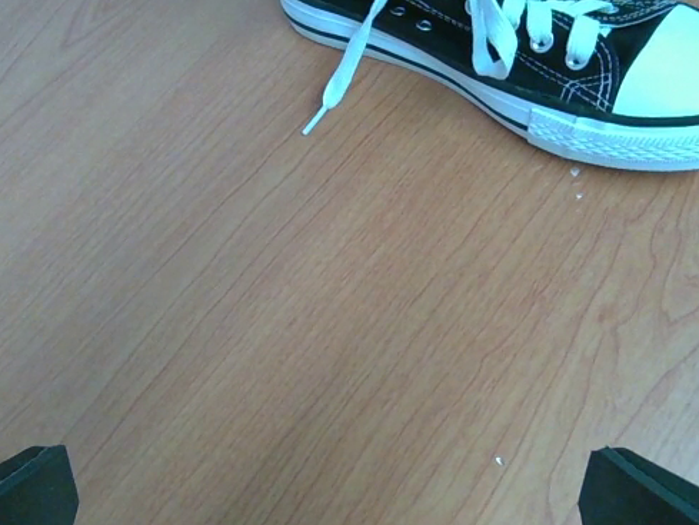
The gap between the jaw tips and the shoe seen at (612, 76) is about 217 mm.
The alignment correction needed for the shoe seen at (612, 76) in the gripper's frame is 119 mm to the right and 51 mm up.
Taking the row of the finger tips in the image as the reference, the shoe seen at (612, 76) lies above it.
